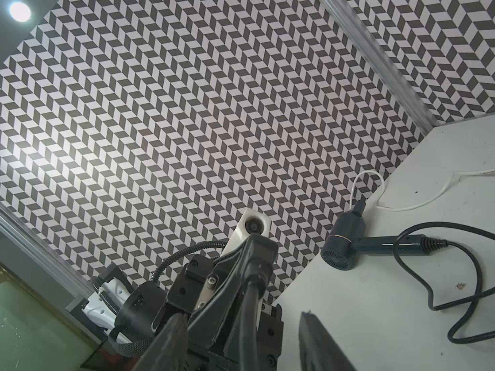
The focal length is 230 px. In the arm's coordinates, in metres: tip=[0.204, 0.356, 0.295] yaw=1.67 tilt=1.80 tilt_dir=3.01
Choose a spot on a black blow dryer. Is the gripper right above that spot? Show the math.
Black blow dryer: pixel (346, 244)
Where the gripper would land: below the picture
Error right in the picture ≈ 0.095 m
Error up in the picture ≈ 0.358 m
Picture right, in the arm's axes = (cos(yaw), sin(yaw)) = (cos(1.67), sin(1.67)) = (-0.099, 0.995)
Picture up, in the arm's axes = (-sin(yaw), cos(yaw)) = (-0.995, -0.099)
Move = error right × picture right + error up × picture up = 0.095 × (-0.099, 0.995) + 0.358 × (-0.995, -0.099) = (-0.366, 0.059) m
Target = tip + move = (0.204, 0.356) + (-0.366, 0.059) = (-0.162, 0.415) m
Length of the move = √((-0.366)² + 0.059²) = 0.371 m
Lined up (within 0.02 m)? 0.371 ≥ 0.02, so no
